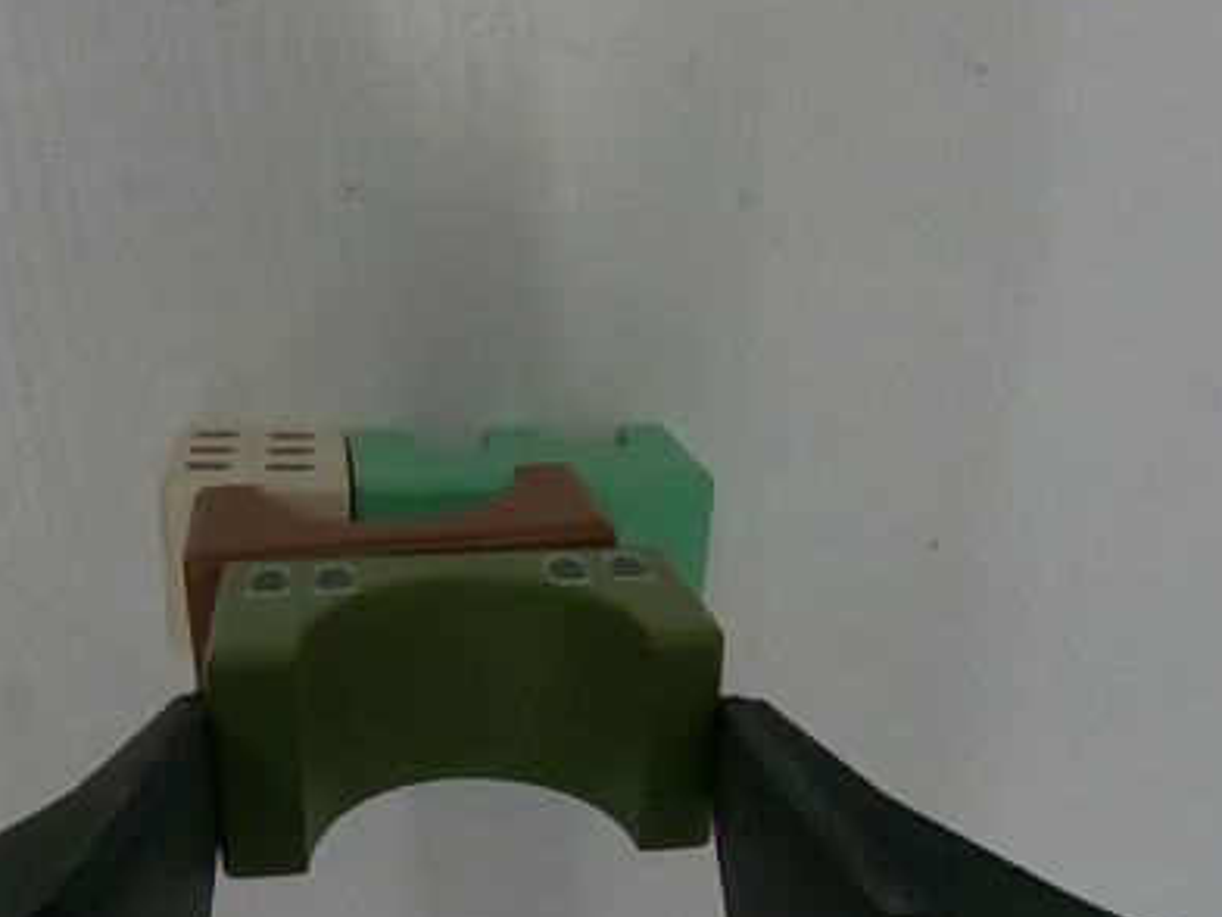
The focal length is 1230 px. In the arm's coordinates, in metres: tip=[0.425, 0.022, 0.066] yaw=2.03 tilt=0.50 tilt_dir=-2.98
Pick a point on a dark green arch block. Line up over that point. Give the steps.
Dark green arch block: at (363, 681)
Spot straight below the gripper: (475, 668)
Offset right in the image ≈ -0.013 m
Offset up in the image ≈ 0.000 m
Image right, in the arm's axes = (cos(yaw), sin(yaw)) = (cos(2.03), sin(2.03)) = (-0.443, 0.896)
Image up, in the arm's axes = (-sin(yaw), cos(yaw)) = (-0.896, -0.443)
Move = offset right * image right + offset up * image up = -0.013 * (-0.443, 0.896) + 0.000 * (-0.896, -0.443) = (0.006, -0.012) m
New position = tip + move = (0.425, 0.022) + (0.006, -0.012) = (0.431, 0.010) m
Length of the move = sqrt(0.006^2 + (-0.012)^2) = 0.013 m
Lined up before moving (within 0.02 m)? 0.013 < 0.02, so yes
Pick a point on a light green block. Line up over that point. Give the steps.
Light green block: at (640, 472)
Spot straight below the gripper: (475, 668)
Offset right in the image ≈ 0.037 m
Offset up in the image ≈ 0.004 m
Image right, in the arm's axes = (cos(yaw), sin(yaw)) = (cos(2.03), sin(2.03)) = (-0.443, 0.896)
Image up, in the arm's axes = (-sin(yaw), cos(yaw)) = (-0.896, -0.443)
Move = offset right * image right + offset up * image up = 0.037 * (-0.443, 0.896) + 0.004 * (-0.896, -0.443) = (-0.020, 0.031) m
New position = tip + move = (0.425, 0.022) + (-0.020, 0.031) = (0.405, 0.053) m
Length of the move = sqrt((-0.020)^2 + 0.031^2) = 0.037 m
Lined up before moving (within 0.02 m)? 0.037 >= 0.02, so no
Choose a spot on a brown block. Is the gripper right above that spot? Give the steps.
Brown block: at (543, 509)
Spot straight below the gripper: (475, 668)
Offset right in the image ≈ 0.015 m
Offset up in the image ≈ 0.009 m
Image right, in the arm's axes = (cos(yaw), sin(yaw)) = (cos(2.03), sin(2.03)) = (-0.443, 0.896)
Image up, in the arm's axes = (-sin(yaw), cos(yaw)) = (-0.896, -0.443)
Move = offset right * image right + offset up * image up = 0.015 * (-0.443, 0.896) + 0.009 * (-0.896, -0.443) = (-0.015, 0.009) m
New position = tip + move = (0.425, 0.022) + (-0.015, 0.009) = (0.410, 0.031) m
Length of the move = sqrt((-0.015)^2 + 0.009^2) = 0.017 m
Lined up (within 0.02 m)? 0.017 < 0.02, so yes
